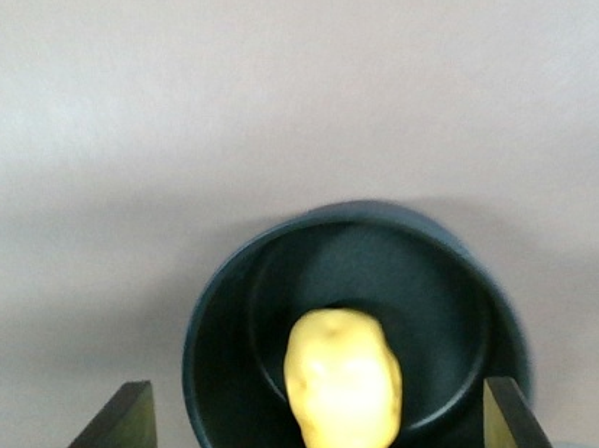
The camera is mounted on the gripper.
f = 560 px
Query: Check the photo: how much farther is the spot at [165, 19] than the spot at [229, 275]?
Result: ~5.8 cm
Query: How far from the camera would you say the spot at [408, 200] is?
Result: ~33.4 cm
Query: Depth comparison between the spot at [65, 385] and the spot at [481, 294]: which is farther?
Result: The spot at [65, 385]
Query: Estimate the distance between the camera and the spot at [570, 268].
Result: ~32.1 cm
